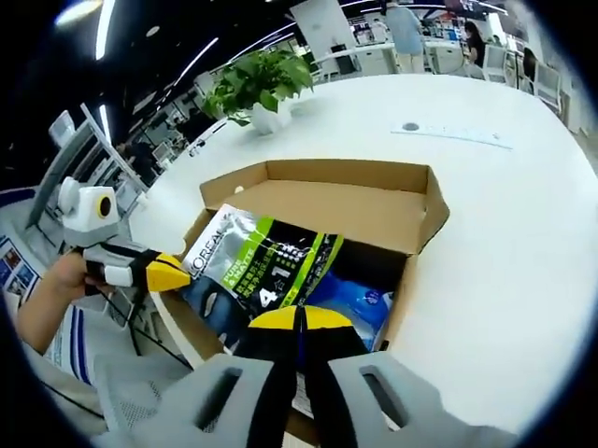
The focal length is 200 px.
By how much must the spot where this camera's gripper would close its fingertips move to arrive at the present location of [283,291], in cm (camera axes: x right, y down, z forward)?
(-2.4, 0.0, 1.8)

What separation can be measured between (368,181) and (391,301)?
180mm

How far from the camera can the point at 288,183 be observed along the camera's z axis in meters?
0.342

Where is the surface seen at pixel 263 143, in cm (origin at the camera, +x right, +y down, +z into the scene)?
(-12.1, -25.2, 60.1)

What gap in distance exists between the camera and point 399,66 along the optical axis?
2.012 meters

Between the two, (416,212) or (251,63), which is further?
(251,63)

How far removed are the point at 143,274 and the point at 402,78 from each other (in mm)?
970

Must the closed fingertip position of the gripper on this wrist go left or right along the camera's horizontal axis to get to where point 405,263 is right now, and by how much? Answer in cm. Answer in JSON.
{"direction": "right", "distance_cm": 6.5}

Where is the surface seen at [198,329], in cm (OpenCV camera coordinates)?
(-12.1, 13.1, 18.5)

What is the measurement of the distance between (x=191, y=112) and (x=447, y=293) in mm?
6962

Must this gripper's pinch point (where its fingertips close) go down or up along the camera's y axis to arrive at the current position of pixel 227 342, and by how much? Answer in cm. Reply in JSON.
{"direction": "down", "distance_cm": 5.2}

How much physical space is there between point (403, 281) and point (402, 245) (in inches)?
1.15

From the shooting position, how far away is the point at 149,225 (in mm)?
663

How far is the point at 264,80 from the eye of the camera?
0.461 m

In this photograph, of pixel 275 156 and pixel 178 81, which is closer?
pixel 275 156

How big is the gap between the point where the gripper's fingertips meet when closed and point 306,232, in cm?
5.7

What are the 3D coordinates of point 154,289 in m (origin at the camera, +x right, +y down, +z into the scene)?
(-0.146, 0.070, 0.148)

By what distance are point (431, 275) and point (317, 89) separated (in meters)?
0.990

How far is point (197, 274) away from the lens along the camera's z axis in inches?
7.01

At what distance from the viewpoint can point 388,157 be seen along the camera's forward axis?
0.322 metres

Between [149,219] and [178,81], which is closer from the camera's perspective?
[149,219]

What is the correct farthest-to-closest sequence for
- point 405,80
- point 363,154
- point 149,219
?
point 149,219 > point 405,80 > point 363,154

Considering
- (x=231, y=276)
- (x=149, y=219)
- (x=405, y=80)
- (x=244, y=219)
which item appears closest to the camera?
(x=231, y=276)

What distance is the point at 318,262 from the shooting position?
0.147m

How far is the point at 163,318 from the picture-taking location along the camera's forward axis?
29.8 centimetres

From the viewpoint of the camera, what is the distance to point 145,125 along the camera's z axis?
4.277m
